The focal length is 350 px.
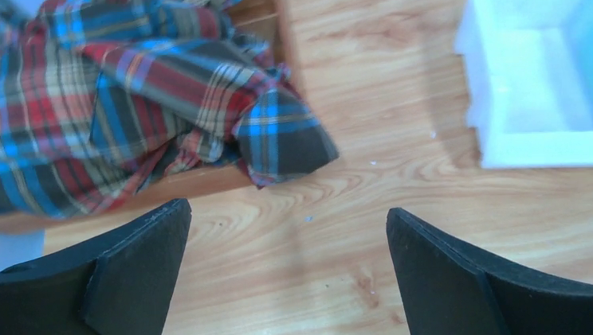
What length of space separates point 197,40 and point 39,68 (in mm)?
114

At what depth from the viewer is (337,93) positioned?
0.377 metres

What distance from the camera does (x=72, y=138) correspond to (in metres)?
0.239

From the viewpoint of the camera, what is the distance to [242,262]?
0.318 meters

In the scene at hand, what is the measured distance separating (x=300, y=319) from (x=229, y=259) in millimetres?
84

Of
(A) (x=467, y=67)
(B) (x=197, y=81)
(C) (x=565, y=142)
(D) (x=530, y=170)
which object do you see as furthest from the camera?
(A) (x=467, y=67)

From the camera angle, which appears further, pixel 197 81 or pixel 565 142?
pixel 565 142

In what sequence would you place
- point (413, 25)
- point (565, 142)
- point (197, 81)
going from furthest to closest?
point (413, 25) > point (565, 142) > point (197, 81)

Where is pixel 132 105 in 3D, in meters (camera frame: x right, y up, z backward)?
(-0.120, 0.045, -0.247)

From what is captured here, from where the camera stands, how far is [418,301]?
0.364 ft

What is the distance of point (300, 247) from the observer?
0.315 m

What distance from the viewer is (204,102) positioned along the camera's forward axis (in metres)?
0.243

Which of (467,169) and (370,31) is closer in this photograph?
(467,169)

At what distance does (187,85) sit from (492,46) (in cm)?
24.0

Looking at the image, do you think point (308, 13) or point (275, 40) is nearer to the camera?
point (275, 40)

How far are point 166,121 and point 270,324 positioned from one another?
18.9 centimetres

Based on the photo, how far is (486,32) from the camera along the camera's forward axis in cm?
28.3

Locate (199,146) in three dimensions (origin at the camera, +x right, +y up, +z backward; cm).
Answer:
(-7.8, 1.7, -27.6)

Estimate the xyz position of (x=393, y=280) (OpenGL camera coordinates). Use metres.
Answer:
(0.081, -0.095, -0.290)

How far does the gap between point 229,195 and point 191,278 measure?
0.087m

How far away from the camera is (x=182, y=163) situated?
305 millimetres

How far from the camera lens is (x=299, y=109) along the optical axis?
0.885ft

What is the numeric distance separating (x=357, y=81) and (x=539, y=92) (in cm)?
17.5
